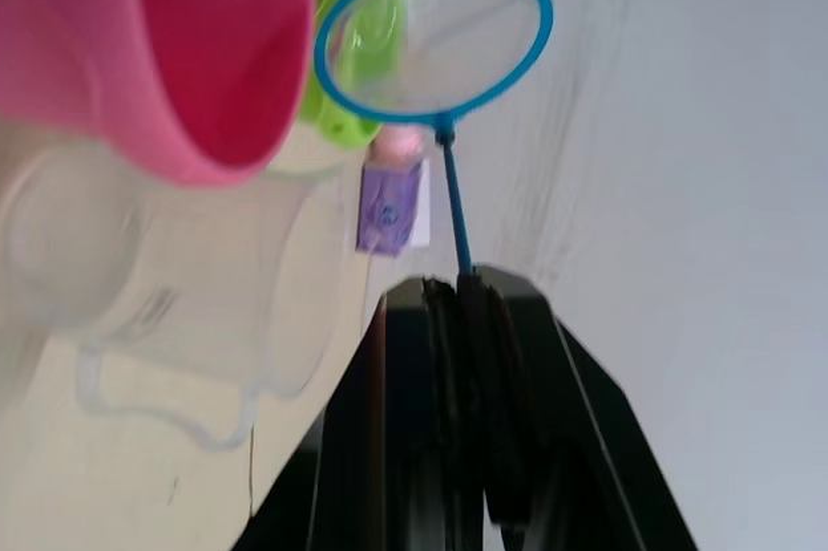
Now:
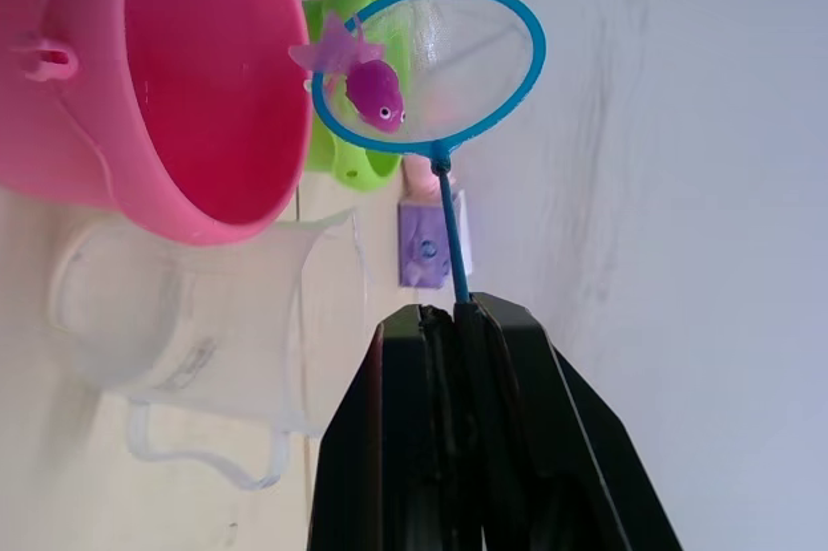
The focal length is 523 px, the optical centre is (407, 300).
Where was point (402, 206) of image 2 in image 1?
[366, 169]
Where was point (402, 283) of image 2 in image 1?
[358, 247]
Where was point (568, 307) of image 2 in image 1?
hidden
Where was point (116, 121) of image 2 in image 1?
moved
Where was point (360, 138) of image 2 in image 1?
moved
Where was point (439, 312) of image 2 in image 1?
on the gripper
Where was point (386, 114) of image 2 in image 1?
moved
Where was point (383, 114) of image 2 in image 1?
moved
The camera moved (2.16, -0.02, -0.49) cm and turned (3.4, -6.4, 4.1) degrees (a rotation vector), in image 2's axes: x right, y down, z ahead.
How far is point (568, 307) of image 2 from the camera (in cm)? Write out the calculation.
Same point in image 1: hidden, so can't triangulate
Estimated depth ≈ 82.1 cm
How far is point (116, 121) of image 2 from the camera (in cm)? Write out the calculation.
Same point in image 1: it moved, so can't triangulate
Estimated depth ≈ 12.8 cm
